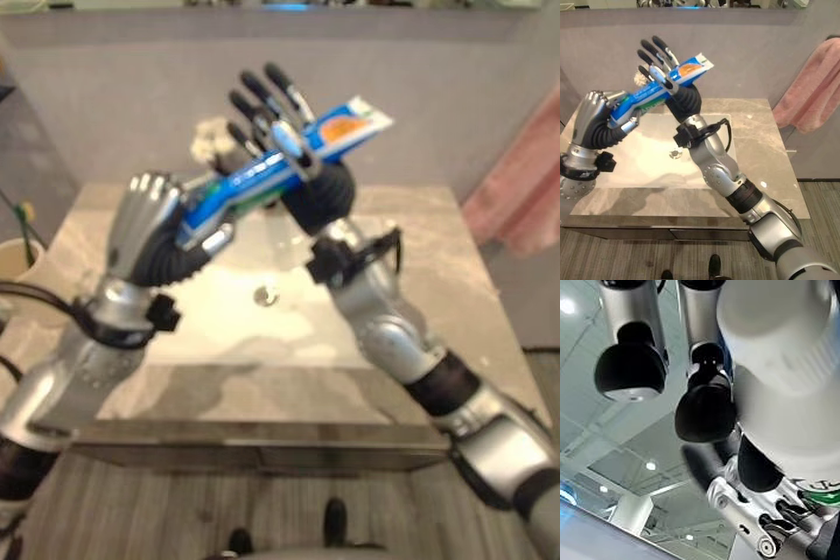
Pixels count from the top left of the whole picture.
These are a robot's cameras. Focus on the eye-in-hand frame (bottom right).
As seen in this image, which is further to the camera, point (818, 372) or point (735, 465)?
point (735, 465)

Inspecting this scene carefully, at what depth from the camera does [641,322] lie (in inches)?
4.74

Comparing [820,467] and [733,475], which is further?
[733,475]

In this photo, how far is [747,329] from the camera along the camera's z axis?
0.240ft

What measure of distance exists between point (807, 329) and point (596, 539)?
1.383ft

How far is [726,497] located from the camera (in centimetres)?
19.5

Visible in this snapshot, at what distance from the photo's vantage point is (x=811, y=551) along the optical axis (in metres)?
0.15

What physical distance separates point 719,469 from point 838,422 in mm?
127

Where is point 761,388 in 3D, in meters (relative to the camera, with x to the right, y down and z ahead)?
(0.015, -0.008, 0.092)

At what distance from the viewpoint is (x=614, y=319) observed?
11.9 centimetres

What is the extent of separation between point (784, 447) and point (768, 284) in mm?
41

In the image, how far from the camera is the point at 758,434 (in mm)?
99

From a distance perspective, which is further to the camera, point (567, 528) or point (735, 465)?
point (567, 528)

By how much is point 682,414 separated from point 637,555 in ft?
1.27

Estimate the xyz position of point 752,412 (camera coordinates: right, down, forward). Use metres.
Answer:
(0.014, -0.002, 0.098)

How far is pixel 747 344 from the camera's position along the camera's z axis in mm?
74

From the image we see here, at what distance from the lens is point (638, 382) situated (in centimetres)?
11.1

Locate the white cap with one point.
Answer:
(783, 334)
